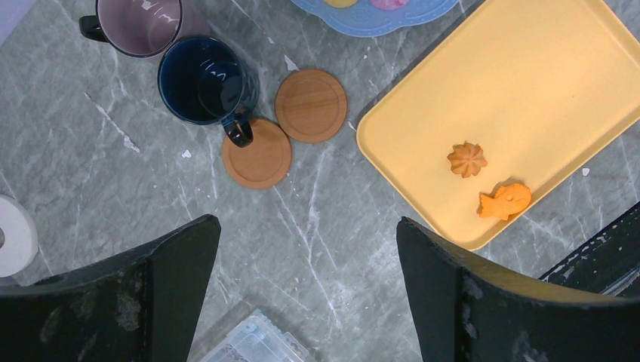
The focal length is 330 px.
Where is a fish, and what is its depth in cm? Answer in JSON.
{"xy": [509, 201], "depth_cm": 39.1}
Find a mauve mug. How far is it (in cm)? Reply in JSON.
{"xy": [140, 26], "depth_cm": 37.8}
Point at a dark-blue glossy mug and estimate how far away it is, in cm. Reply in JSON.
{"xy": [207, 81], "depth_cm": 40.5}
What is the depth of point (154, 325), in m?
0.092
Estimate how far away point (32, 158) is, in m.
0.443
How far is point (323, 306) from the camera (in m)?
0.446
